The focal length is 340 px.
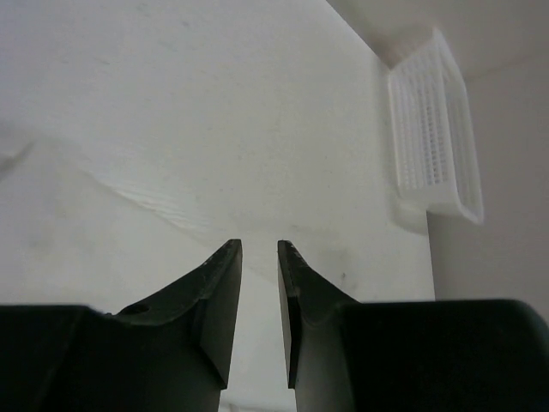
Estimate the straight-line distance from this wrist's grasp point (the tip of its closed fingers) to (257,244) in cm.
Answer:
18.2

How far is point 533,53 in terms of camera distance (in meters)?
0.686

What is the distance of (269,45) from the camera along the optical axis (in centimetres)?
39.1

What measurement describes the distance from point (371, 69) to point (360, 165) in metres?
0.219

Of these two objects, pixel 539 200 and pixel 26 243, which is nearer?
pixel 26 243

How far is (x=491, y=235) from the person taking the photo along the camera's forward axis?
2.311 feet

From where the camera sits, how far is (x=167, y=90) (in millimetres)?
277

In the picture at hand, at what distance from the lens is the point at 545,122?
670 mm

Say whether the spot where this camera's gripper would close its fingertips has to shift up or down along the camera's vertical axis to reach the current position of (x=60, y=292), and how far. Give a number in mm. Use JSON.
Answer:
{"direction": "down", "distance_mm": 32}

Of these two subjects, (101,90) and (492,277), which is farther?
(492,277)

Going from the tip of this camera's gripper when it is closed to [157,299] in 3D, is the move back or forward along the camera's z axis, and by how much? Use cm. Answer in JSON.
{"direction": "back", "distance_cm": 6.7}

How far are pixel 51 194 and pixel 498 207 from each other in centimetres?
79.8

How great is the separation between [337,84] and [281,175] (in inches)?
8.66

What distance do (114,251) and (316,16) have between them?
0.441 m

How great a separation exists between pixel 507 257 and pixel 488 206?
11.3 cm

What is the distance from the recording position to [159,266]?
249 mm

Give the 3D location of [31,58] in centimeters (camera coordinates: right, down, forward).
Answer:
(-14.7, -9.4, 20.5)

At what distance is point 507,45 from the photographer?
2.166ft

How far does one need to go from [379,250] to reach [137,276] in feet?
1.330

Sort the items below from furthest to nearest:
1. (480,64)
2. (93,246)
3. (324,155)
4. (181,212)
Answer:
1. (480,64)
2. (324,155)
3. (181,212)
4. (93,246)

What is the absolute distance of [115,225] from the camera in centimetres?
22.9

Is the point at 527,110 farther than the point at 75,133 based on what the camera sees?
Yes

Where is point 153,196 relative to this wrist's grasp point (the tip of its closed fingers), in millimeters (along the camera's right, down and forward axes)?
(-83, -28, 104)

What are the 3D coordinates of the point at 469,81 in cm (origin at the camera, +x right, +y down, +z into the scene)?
(47.1, -30.1, 77.4)

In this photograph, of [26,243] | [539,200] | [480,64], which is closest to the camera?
[26,243]

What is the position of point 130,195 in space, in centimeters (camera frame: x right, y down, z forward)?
(-9.9, -1.1, 24.0)

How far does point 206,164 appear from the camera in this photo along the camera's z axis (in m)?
0.296
